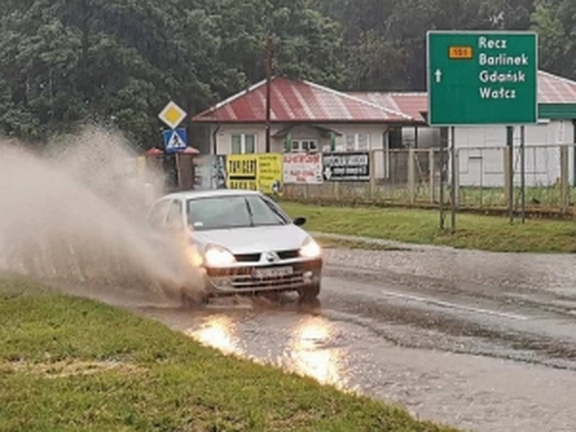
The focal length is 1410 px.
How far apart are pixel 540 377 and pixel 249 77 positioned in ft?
198

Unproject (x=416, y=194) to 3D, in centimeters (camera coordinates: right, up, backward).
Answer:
(383, 65, -4201)

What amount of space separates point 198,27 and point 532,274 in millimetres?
41989

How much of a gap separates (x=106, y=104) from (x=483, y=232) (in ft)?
105

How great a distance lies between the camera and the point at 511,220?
106 ft

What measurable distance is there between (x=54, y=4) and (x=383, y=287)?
4296cm

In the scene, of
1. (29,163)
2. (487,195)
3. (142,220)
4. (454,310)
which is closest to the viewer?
(454,310)

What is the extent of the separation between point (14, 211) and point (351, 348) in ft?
42.2

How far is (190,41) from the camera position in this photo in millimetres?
62719

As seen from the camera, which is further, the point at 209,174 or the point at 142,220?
the point at 209,174

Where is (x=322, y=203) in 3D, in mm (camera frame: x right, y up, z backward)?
(1121, 397, -45672)

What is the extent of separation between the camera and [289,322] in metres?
15.9

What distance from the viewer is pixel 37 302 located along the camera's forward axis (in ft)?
54.7

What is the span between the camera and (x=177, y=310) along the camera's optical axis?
1727 cm

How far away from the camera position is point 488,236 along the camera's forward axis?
29.7 metres

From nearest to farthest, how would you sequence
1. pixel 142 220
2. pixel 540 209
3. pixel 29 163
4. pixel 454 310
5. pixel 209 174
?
1. pixel 454 310
2. pixel 142 220
3. pixel 29 163
4. pixel 540 209
5. pixel 209 174

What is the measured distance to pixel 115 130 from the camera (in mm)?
59436

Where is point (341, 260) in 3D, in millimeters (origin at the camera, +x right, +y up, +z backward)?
(995, -835, -26039)

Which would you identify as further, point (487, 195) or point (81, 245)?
point (487, 195)

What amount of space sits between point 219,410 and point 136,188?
676 inches

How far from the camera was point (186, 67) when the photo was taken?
6285 cm

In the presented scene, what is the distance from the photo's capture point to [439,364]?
12314 mm

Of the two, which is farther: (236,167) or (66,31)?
(66,31)
